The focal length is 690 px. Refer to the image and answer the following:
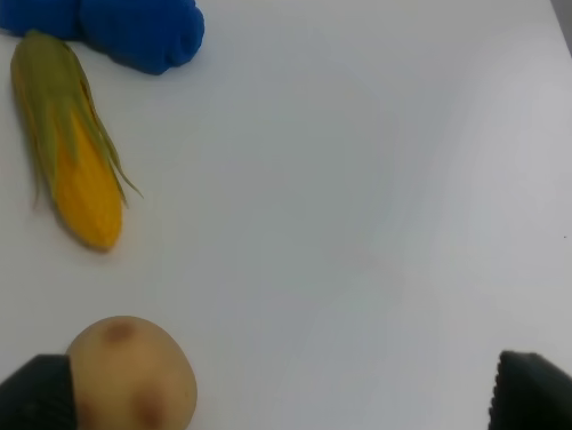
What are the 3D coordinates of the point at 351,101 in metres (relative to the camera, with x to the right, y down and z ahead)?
(0.051, -0.089, 0.549)

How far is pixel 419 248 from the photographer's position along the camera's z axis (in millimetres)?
461

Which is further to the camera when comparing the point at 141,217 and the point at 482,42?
the point at 482,42

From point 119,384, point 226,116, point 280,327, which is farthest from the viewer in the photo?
point 226,116

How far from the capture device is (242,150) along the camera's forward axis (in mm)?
512

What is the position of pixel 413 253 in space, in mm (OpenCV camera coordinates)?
(84, 25, 458)

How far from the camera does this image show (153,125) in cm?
52.5

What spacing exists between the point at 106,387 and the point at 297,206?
0.195 m

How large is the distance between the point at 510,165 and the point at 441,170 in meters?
0.051

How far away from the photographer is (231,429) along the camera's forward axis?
380 mm

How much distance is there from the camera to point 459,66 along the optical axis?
0.579 metres

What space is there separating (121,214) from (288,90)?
0.178 m

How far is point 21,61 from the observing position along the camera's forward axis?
1.640ft

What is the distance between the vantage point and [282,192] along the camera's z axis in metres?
0.487

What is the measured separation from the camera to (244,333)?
0.417 meters

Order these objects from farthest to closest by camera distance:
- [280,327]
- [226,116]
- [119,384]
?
[226,116]
[280,327]
[119,384]

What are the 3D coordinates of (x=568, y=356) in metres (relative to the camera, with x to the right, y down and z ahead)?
(0.166, 0.083, 0.415)

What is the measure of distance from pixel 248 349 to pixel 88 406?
0.104 metres

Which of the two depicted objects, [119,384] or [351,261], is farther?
[351,261]

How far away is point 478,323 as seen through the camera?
16.81 inches

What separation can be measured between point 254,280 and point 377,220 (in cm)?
9.8

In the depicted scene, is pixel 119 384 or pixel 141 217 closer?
pixel 119 384

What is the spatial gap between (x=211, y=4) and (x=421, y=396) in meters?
0.390
